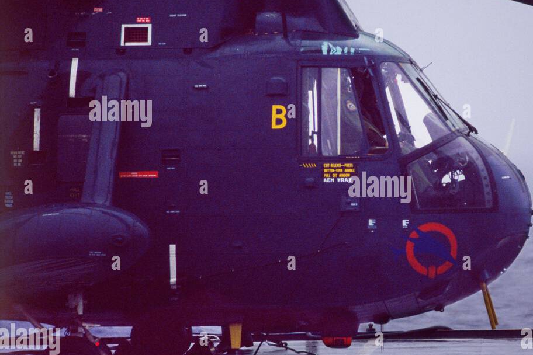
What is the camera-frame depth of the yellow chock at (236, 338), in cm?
865.6
